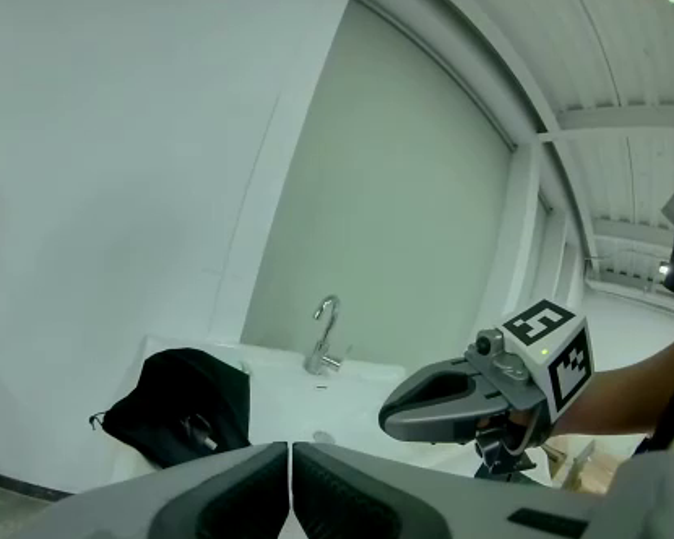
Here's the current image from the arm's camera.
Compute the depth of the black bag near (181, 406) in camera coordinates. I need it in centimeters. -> The camera is 26.1cm from the black bag near (181, 406).
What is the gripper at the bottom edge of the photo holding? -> Nothing that can be seen
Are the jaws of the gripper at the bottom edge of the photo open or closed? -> Closed, or almost closed
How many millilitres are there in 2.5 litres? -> 2,500 millilitres
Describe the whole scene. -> A white sink with a curved chrome tap stands against pale walls, with a black cloth bag lying at its left side. On the right, a person's arm reaches in with a grey gripper that has black-and-white square markers on it. A white ribbed ceiling with beams shows at the upper right.
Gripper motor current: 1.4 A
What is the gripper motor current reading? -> The gripper motor current is 1.4 A.
